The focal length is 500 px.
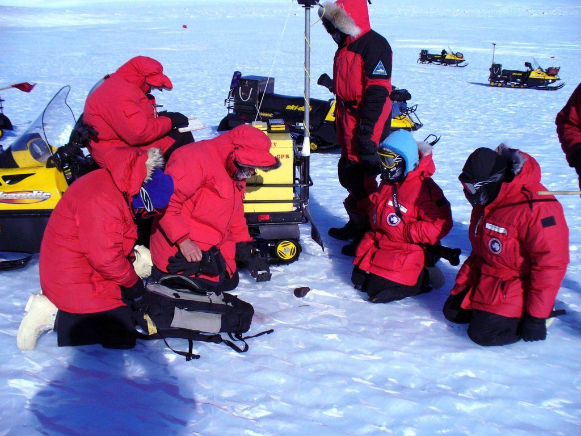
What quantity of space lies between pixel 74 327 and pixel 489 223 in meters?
2.29

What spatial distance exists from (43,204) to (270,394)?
2067mm

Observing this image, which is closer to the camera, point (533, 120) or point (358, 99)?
point (358, 99)

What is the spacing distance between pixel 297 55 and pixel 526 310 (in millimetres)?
17692

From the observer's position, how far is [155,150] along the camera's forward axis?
2615 millimetres

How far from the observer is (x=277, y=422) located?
2211 millimetres

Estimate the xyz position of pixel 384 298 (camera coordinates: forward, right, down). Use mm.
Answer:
(3205, 605, 518)

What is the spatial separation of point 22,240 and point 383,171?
2.48 m

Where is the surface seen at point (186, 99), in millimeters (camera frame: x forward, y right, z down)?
(10742, -2236, -2552)

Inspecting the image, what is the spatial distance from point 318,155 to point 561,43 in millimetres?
20410

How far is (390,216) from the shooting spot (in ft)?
10.7

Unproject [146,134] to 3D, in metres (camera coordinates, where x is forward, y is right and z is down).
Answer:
(3.54, -1.02, -0.59)

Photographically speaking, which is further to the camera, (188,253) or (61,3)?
(61,3)

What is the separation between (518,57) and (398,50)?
447cm

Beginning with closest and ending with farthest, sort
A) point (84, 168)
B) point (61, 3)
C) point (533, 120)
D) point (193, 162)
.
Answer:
point (193, 162) < point (84, 168) < point (533, 120) < point (61, 3)

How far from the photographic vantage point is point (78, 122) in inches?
143

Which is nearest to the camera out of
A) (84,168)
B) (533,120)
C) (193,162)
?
(193,162)

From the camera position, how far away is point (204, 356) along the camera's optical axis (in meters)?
2.69

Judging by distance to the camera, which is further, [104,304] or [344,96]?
[344,96]

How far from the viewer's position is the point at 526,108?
10023mm

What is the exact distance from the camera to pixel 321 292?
339 centimetres

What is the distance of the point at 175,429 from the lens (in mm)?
2162

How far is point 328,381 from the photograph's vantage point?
249 cm
